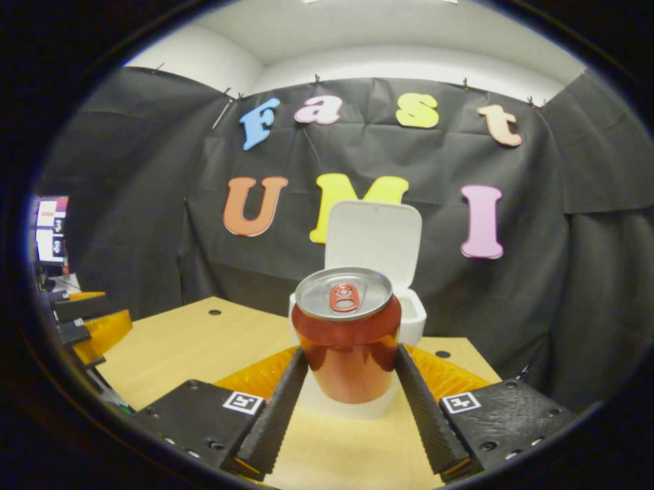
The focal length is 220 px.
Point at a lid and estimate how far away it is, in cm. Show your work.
Position in the image: (374, 229)
Edges: (326, 237), (418, 250)
Size in pixels = sqrt((418 - 326)^2 + (250 - 237)^2) = 93 px
True size: about 19.0 cm
Depth = focal length * true size / size in pixels = 220 * 19.0 / 93 = 44.9 cm
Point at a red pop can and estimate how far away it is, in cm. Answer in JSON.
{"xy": [347, 308], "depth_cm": 10.4}
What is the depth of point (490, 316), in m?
0.69
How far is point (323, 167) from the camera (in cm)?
80.7
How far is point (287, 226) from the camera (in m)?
0.82
